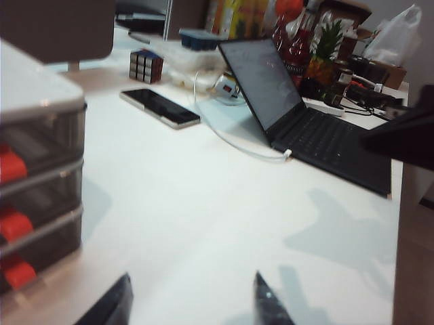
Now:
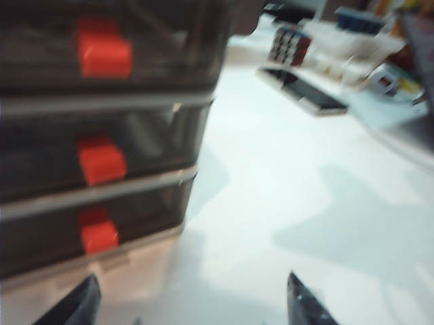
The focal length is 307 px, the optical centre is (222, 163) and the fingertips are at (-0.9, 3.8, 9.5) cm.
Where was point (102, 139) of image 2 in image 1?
[10, 209]
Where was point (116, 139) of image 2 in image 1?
[20, 205]
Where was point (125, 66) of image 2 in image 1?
[23, 171]
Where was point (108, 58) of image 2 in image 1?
[12, 170]
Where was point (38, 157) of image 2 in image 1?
out of view
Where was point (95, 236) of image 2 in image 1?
[17, 274]
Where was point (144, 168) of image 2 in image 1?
[43, 218]
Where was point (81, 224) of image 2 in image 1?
[4, 268]
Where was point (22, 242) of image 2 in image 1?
out of view
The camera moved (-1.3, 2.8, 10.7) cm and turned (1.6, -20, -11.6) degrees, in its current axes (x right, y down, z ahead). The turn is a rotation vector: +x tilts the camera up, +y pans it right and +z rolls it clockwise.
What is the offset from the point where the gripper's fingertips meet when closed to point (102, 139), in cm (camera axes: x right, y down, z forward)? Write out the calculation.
In image 1: (10, 209)
Lens distortion: small
Without the rotation = (10, 209) rotated by (-1.6, 20, 11.6) degrees = (136, 183)
Shift in y = 183 - 139 = 44 px
Pixels from centre = 183 - 163 = 20 px
Depth = (focal length * move down - pixels from centre * move ahead) / shift = (307 * 2.8 - 20 * 10.7) / 44 = (859.6 - 214) / 44 = 645.6 / 44 = 14.7 cm
Right of the camera = (x - centre x) * depth / focal length = (102 - 222) * 14.7 / 307 = -5.7 cm
Down from the camera = (y - centre y) * depth / focal length = (139 - 163) * 14.7 / 307 = -1.1 cm
Offset = (right, down, depth) - fingertips = (-5.7, -1.1, 14.7) - (-0.9, 3.8, 9.5) = (-4.8, -4.9, 5.2) cm
Is that point where the fingertips would close? no
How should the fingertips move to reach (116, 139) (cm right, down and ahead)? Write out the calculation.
In image 1: (20, 205)
Lens distortion: small
Without the rotation = (20, 205) rotated by (-1.6, 20, 11.6) degrees = (144, 181)
Shift in y = 181 - 139 = 42 px
Pixels from centre = 181 - 163 = 18 px
Depth = (focal length * move down - pixels from centre * move ahead) / shift = (307 * 2.8 - 18 * 10.7) / 42 = (859.6 - 192.6) / 42 = 667 / 42 = 15.9 cm
Right of the camera = (x - centre x) * depth / focal length = (116 - 222) * 15.9 / 307 = -5.5 cm
Down from the camera = (y - centre y) * depth / focal length = (139 - 163) * 15.9 / 307 = -1.2 cm
Offset = (right, down, depth) - fingertips = (-5.5, -1.2, 15.9) - (-0.9, 3.8, 9.5) = (-4.6, -5.0, 6.4) cm
Is that point where the fingertips would close? no
